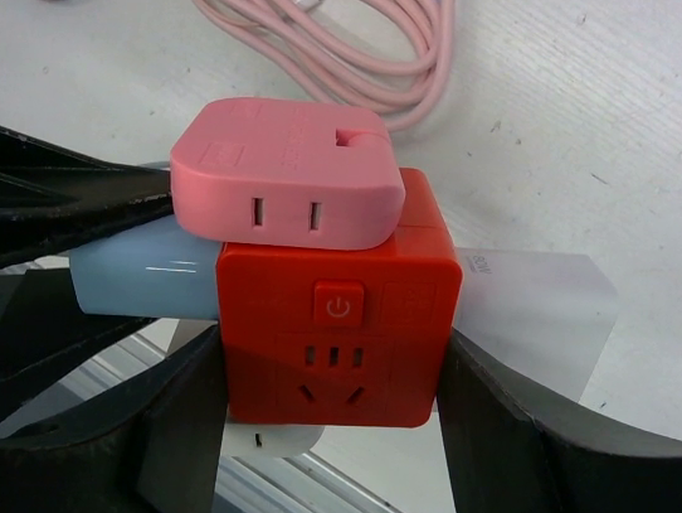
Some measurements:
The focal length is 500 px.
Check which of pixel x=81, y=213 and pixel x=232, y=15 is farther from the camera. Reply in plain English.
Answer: Comparing pixel x=232, y=15 and pixel x=81, y=213, the more distant object is pixel x=232, y=15.
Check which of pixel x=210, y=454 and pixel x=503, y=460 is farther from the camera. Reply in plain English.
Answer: Comparing pixel x=503, y=460 and pixel x=210, y=454, the more distant object is pixel x=210, y=454.
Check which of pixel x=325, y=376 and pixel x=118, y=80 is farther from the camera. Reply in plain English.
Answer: Comparing pixel x=118, y=80 and pixel x=325, y=376, the more distant object is pixel x=118, y=80.
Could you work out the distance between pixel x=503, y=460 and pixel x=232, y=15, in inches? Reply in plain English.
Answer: Measured in 3D, the distance from pixel x=503, y=460 to pixel x=232, y=15 is 12 inches.
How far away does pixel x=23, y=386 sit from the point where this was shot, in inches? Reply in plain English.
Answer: The camera is separated from pixel x=23, y=386 by 5 inches.
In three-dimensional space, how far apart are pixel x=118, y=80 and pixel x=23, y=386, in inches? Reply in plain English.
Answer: The vector from pixel x=118, y=80 to pixel x=23, y=386 has a length of 10 inches.
